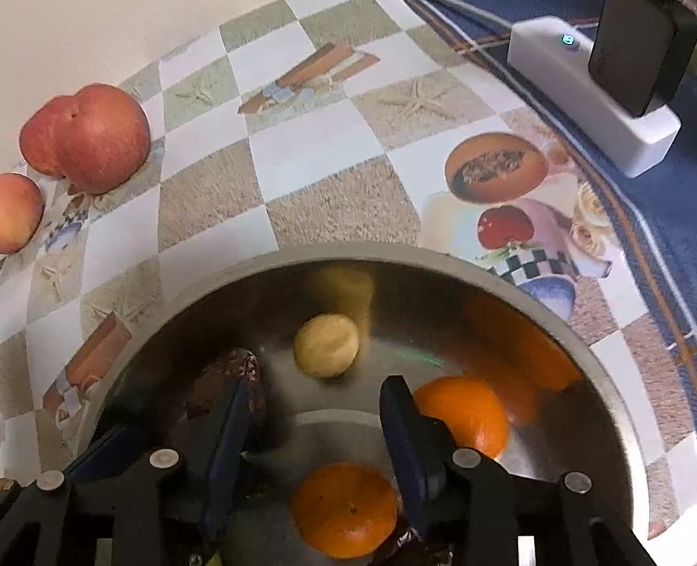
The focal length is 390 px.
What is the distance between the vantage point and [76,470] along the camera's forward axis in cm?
10.6

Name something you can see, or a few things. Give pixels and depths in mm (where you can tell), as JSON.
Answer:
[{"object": "dark fruit", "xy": [228, 371]}, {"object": "small tan fruit", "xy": [326, 344], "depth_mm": 148}, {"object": "steel bowl", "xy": [621, 409], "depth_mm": 100}, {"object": "white power strip", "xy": [590, 88], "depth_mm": 159}]

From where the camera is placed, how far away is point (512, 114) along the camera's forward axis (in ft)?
0.586

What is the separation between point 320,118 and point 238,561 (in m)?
0.236

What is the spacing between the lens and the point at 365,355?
0.157m

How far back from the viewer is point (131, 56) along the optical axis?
29.3 cm

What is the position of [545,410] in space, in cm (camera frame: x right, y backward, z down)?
(7.4, -12.5, 4.7)

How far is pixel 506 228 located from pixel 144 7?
0.359 meters

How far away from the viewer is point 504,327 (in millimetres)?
130

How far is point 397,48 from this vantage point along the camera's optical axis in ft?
0.776

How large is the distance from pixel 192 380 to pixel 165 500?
0.103 metres

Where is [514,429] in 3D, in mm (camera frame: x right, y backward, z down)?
(65, -132, 56)

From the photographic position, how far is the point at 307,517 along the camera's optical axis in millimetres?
114

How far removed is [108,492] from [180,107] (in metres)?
0.288

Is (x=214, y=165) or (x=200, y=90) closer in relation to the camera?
(x=214, y=165)

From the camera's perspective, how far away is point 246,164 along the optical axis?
20.6 cm

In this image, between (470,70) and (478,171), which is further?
(470,70)

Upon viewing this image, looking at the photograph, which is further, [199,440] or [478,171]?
[478,171]
